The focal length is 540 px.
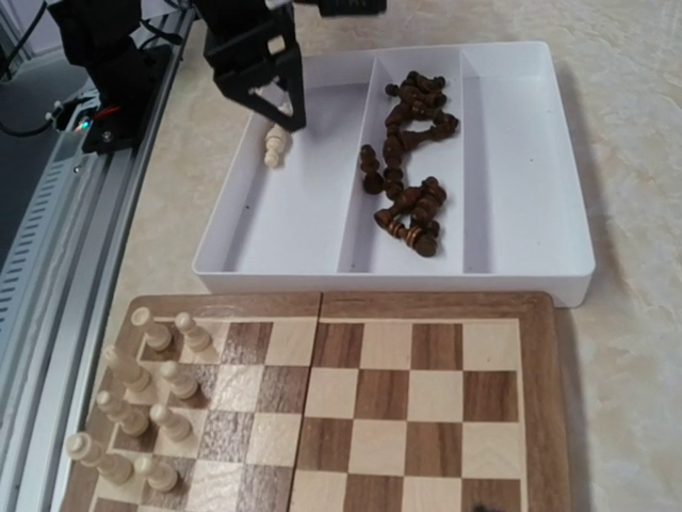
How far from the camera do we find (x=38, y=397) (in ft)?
1.220

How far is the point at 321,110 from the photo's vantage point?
20.22 inches

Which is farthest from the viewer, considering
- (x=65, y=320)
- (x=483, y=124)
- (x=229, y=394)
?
(x=483, y=124)

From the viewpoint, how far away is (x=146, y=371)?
334mm

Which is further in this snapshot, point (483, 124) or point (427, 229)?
point (483, 124)

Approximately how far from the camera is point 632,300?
0.329 metres

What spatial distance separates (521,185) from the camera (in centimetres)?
40.5

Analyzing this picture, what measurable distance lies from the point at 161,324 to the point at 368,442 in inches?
6.15

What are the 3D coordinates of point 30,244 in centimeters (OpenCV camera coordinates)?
(-29.2, -1.1, 47.8)

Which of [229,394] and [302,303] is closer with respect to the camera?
[229,394]

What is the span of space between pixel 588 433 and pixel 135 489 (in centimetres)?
26.1

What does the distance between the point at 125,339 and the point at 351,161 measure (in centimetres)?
23.2

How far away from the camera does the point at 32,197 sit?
1.724 ft

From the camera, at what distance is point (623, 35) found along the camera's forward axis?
0.512 m

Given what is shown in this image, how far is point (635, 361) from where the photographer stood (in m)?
0.304

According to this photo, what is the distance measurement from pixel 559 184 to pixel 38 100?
64.7cm

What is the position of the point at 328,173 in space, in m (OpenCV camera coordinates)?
(-0.006, -0.070, 0.455)

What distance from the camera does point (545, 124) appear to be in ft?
1.454

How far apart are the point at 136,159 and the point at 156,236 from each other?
119 millimetres

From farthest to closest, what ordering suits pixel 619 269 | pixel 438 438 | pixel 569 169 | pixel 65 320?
pixel 65 320 → pixel 569 169 → pixel 619 269 → pixel 438 438

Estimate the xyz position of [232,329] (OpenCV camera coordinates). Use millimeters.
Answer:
(-66, 47, 346)

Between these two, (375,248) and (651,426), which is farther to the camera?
(375,248)

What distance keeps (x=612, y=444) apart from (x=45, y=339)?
16.15 inches
